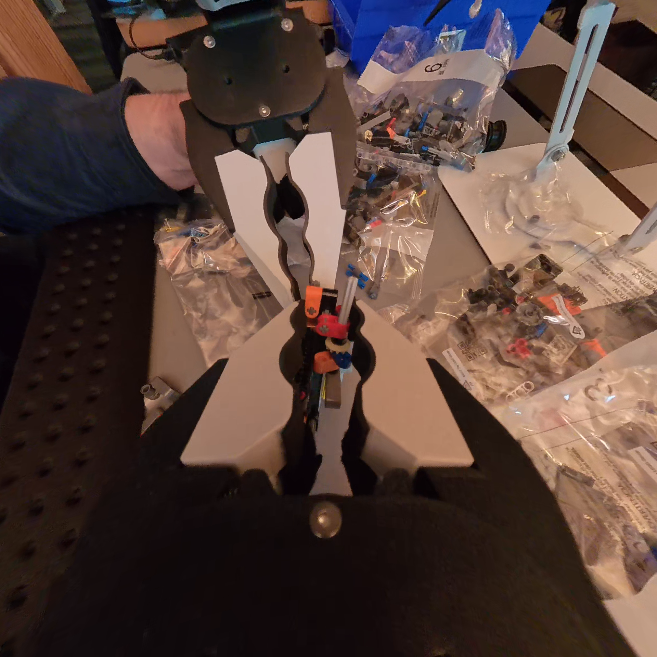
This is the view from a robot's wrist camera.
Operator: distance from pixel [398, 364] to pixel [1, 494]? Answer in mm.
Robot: approx 264 mm
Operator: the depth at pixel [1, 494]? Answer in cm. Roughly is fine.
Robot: Roughly 18 cm.
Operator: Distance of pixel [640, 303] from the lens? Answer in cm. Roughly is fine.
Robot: Around 23 cm.
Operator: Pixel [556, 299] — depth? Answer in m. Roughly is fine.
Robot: Roughly 0.23 m.
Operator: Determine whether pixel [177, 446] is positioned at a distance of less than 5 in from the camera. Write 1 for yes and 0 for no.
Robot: 1
